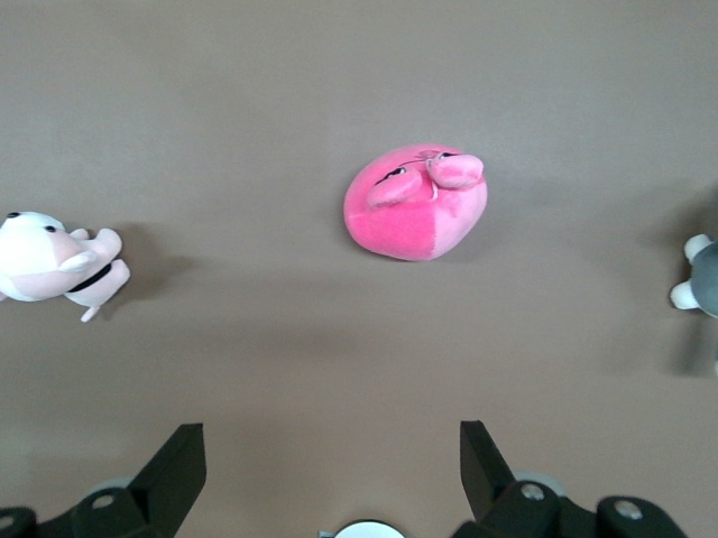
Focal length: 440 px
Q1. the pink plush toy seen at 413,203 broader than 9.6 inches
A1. no

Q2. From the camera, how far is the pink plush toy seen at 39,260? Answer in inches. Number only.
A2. 21

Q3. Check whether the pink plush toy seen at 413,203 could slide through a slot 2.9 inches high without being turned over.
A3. no

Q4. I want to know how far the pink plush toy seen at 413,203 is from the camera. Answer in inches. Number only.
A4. 20

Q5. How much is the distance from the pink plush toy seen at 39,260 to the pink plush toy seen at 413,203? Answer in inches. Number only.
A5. 19

